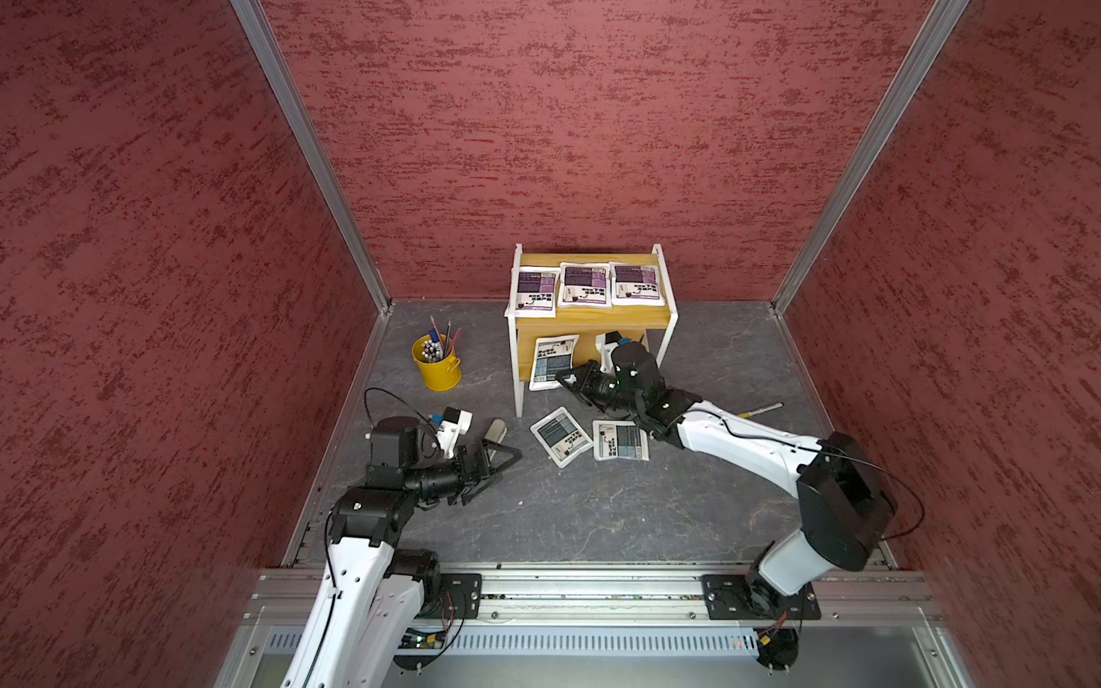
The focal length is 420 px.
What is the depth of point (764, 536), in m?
0.83
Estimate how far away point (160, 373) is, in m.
0.58
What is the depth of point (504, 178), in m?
0.96
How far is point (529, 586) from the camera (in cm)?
77.1
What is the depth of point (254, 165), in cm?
75.3
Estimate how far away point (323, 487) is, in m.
0.92
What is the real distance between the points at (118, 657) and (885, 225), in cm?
144.2
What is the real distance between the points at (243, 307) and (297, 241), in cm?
20.8
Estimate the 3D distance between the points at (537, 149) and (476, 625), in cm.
94.4
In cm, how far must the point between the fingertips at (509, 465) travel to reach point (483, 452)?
9.4
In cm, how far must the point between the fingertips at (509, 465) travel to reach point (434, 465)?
13.0
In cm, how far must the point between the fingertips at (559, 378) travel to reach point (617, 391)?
14.9
